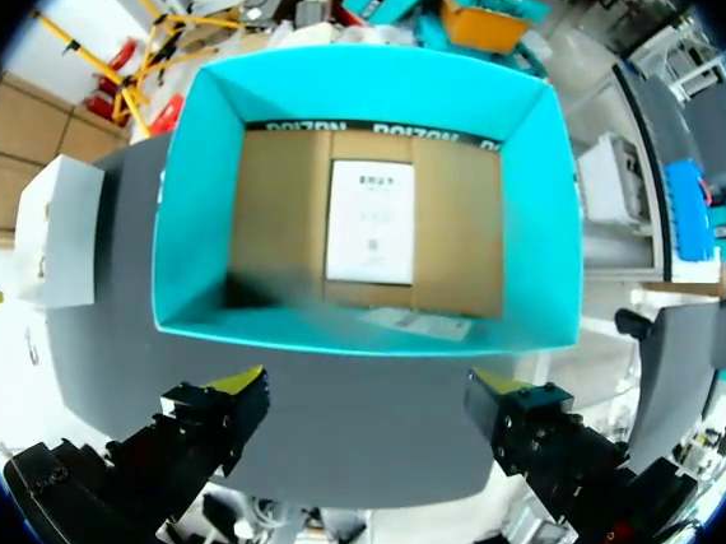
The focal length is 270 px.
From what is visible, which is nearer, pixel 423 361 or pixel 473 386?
pixel 473 386

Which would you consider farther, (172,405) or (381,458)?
(381,458)

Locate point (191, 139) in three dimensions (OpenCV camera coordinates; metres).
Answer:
(-0.184, -0.143, 0.221)

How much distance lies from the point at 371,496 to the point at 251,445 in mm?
222

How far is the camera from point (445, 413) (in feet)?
1.14

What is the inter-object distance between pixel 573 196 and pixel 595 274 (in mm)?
279

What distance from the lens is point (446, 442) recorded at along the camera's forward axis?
13.60 inches

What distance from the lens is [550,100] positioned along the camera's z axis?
19.6cm

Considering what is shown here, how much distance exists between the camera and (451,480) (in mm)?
344

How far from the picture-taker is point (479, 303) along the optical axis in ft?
1.12

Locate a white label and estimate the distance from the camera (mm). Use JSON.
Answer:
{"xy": [370, 218], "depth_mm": 350}

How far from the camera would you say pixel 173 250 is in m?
0.22

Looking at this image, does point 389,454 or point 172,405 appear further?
point 389,454

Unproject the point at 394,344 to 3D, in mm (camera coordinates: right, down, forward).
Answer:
(24, 57, 205)

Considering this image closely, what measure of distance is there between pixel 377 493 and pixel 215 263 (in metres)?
0.45

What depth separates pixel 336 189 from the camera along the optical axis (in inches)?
13.79

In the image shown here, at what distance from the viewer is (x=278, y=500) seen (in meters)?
0.35

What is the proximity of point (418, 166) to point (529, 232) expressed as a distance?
0.17 meters
